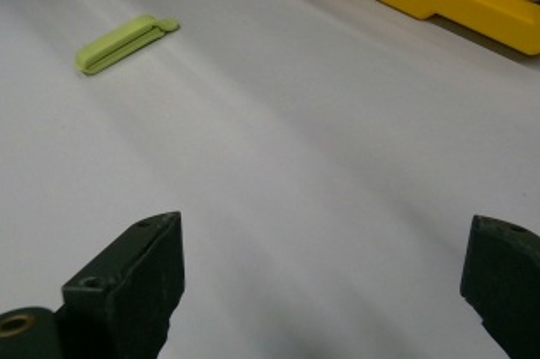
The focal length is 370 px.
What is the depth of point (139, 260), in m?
0.068
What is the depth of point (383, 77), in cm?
19.9
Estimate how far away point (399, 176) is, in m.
0.164
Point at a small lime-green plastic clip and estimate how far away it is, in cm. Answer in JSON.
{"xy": [144, 29], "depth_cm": 22.6}
